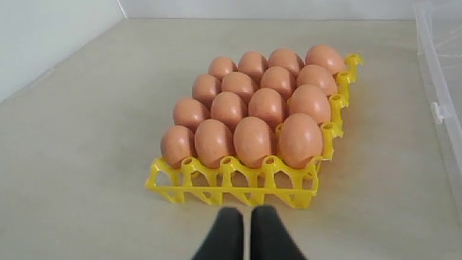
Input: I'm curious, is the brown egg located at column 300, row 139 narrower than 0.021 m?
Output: nope
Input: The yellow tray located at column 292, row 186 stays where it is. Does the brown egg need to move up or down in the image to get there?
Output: down
